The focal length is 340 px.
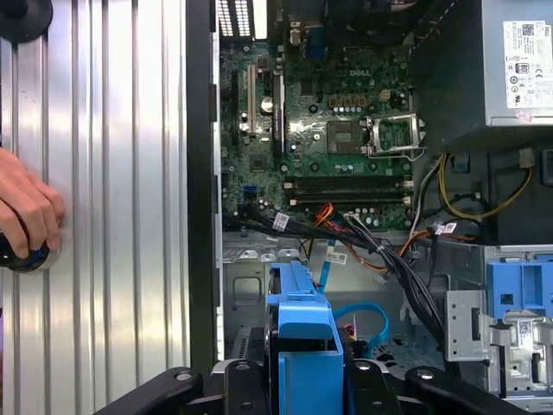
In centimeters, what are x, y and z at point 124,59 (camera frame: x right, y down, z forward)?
(-20.0, -20.3, 45.4)

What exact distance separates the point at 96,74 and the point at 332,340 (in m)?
0.478

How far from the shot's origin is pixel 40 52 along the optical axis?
0.453 metres

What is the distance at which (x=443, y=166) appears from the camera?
0.424 metres

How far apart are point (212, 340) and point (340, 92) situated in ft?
1.095

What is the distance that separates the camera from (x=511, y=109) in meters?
0.301

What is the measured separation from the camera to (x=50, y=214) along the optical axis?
1.361ft

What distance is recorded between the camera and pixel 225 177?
0.433m

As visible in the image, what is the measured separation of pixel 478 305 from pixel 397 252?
0.146 metres

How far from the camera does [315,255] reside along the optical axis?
0.408 metres

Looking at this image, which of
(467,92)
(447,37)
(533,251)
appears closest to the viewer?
(533,251)

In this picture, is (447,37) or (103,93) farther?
(103,93)

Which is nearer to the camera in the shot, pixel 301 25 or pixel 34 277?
pixel 301 25

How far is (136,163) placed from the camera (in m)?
0.452

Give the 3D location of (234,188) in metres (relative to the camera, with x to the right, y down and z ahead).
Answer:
(-0.050, -0.028, 0.434)

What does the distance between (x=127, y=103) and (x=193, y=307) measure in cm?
31.2

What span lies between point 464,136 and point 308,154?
177 mm

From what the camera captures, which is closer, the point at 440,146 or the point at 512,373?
the point at 512,373

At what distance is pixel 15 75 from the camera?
1.489ft

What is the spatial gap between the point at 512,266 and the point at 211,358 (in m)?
0.261

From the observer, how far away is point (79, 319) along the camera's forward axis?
1.473 ft

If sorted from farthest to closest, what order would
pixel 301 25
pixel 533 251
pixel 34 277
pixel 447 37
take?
1. pixel 34 277
2. pixel 301 25
3. pixel 447 37
4. pixel 533 251

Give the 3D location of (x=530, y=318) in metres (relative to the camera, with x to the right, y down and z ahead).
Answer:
(0.220, 0.093, 0.292)
